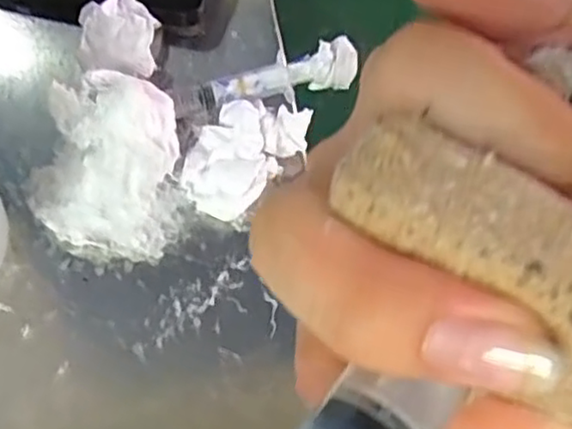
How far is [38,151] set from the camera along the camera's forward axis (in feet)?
1.272

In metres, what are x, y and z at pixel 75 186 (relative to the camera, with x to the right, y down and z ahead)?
(-0.111, -0.015, 0.356)

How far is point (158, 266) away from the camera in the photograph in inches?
13.53

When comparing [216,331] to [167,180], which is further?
[167,180]

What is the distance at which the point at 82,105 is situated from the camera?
0.347 metres

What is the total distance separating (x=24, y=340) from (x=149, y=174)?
0.100 m

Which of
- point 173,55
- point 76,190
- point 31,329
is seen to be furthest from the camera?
point 173,55

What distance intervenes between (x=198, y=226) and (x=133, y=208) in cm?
3.5

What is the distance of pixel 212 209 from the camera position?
1.177 feet

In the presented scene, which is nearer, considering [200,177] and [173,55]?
[200,177]

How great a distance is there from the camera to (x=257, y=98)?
0.389 meters

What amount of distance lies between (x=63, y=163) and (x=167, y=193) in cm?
5.9

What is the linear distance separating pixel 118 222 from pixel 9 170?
0.075 m

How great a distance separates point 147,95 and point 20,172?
0.087 meters

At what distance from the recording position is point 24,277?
1.095 feet

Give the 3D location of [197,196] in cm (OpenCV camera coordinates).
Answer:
(-4.7, -1.0, 35.9)

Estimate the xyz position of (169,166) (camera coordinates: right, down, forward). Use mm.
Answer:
(-61, -25, 353)

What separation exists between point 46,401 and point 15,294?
0.189ft

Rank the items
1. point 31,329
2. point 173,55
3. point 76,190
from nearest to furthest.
point 31,329, point 76,190, point 173,55

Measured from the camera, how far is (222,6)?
456 millimetres

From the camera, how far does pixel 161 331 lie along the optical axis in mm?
325

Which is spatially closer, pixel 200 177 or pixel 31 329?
pixel 31 329

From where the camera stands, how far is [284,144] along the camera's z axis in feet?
1.251
